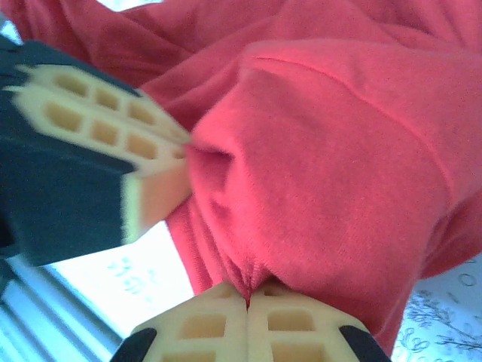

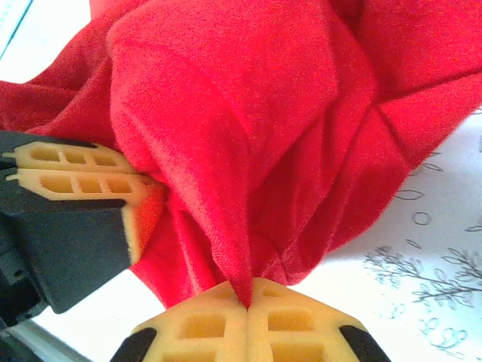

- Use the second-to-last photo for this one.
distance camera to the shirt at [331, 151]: 88 mm.
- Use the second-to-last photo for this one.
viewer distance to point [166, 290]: 226 mm.
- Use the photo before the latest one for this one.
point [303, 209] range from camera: 81 mm.
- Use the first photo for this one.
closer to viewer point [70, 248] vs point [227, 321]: Point [227, 321].
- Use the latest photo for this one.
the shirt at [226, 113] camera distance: 82 mm.
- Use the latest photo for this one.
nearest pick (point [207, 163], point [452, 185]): Point [207, 163].
